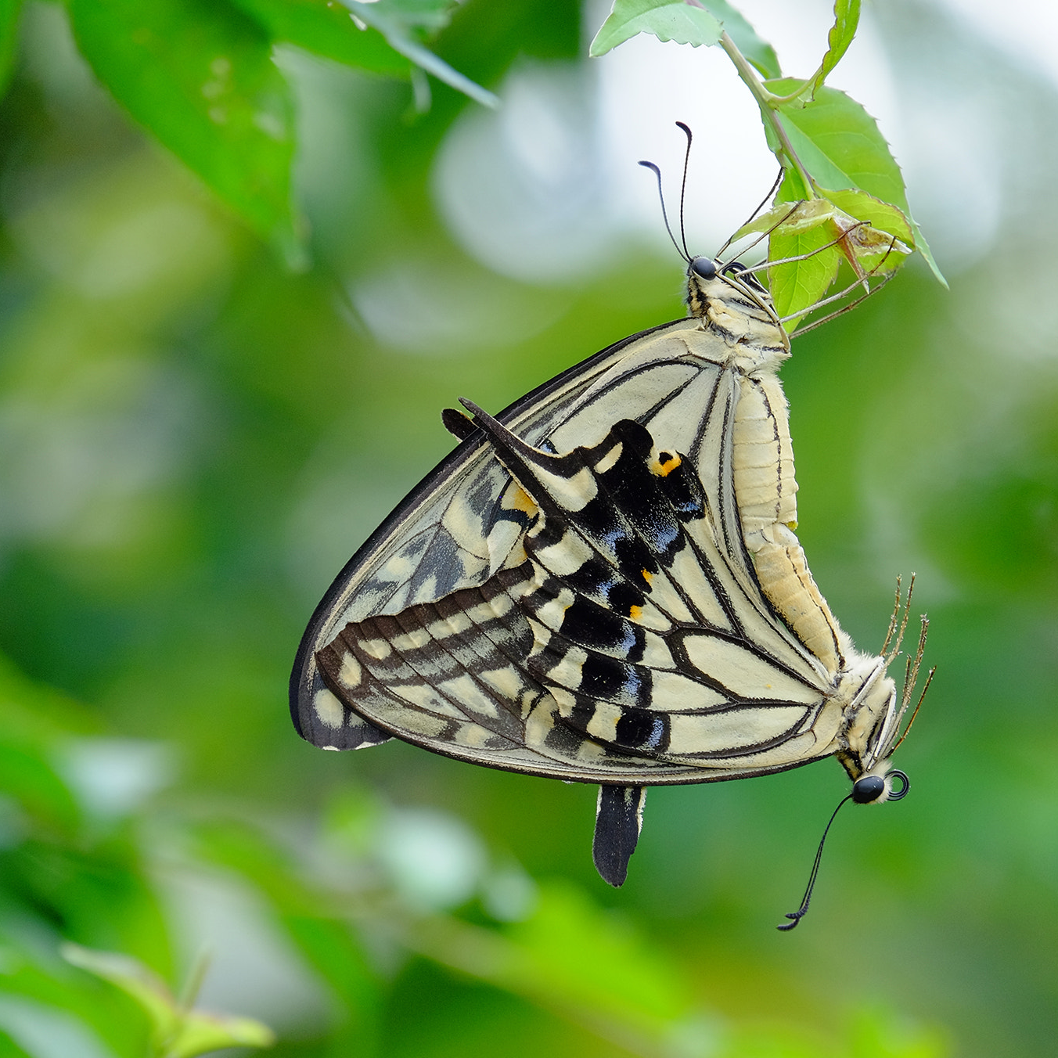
Find the distance between the green leaf at (x=845, y=151) and the camera. A rough figure will do. Answer: Around 15 centimetres
